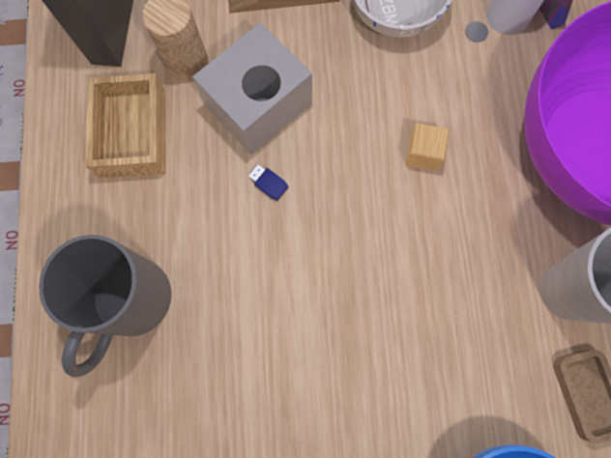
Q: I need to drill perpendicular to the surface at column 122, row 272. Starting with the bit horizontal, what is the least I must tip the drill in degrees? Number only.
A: 90
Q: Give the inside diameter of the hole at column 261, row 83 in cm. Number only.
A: 3
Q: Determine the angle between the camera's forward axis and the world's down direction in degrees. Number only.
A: 13
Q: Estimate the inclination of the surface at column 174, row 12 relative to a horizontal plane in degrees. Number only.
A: 0
